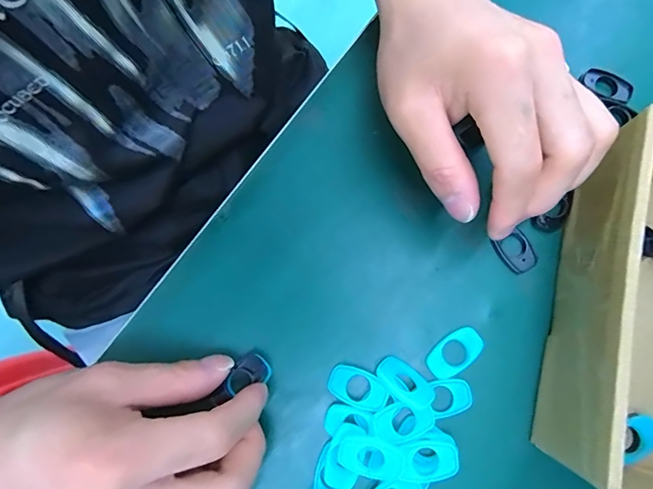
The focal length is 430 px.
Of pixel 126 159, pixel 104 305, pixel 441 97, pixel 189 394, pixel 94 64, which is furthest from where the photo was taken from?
pixel 104 305

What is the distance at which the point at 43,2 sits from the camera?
0.207m

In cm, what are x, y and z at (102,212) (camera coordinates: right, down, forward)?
(-15.0, -2.2, 30.0)

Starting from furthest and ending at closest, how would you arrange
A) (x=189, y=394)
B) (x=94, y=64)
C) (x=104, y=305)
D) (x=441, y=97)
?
(x=104, y=305)
(x=94, y=64)
(x=189, y=394)
(x=441, y=97)

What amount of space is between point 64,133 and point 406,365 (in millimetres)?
234

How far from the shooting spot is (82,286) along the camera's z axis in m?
0.350

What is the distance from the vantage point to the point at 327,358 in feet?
0.778

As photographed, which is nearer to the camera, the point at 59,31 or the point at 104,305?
the point at 59,31

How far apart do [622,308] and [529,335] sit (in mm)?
73

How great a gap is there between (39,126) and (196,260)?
111mm

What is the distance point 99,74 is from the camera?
0.245m

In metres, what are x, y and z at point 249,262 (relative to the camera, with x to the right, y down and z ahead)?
(-0.045, 0.011, 0.254)

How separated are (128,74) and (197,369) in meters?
0.174

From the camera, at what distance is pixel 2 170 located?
24.0 centimetres

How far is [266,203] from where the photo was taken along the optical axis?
260 millimetres

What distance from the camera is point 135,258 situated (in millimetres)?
355

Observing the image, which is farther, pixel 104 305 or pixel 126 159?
pixel 104 305

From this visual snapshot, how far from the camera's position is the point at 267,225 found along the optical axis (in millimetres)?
259

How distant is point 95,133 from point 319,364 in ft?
0.627

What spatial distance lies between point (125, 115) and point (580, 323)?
28.2 cm

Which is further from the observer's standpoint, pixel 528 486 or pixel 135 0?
pixel 135 0

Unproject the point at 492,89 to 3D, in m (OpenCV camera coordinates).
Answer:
(0.064, -0.059, 0.159)

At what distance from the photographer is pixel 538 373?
22.8 centimetres
